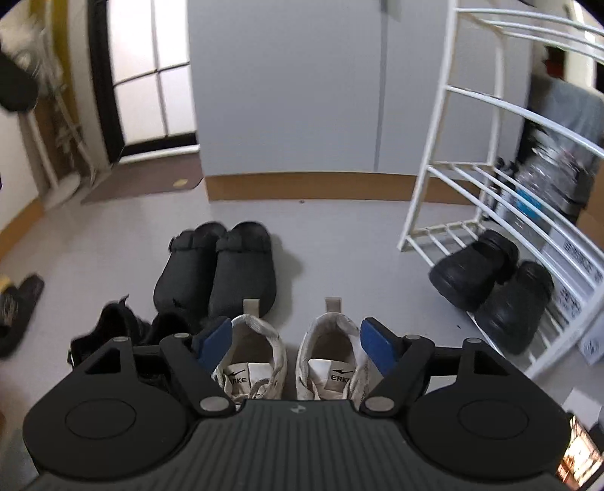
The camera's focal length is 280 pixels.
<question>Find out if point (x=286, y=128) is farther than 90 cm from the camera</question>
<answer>no</answer>
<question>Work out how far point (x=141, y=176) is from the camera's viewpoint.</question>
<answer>approx. 106.0 cm</answer>
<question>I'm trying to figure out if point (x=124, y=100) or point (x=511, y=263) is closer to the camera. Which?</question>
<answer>point (x=511, y=263)</answer>
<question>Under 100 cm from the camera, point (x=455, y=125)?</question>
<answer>yes</answer>
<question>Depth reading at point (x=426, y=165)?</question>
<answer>approx. 50.3 cm</answer>
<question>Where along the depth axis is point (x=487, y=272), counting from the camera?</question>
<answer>approx. 39.6 cm</answer>
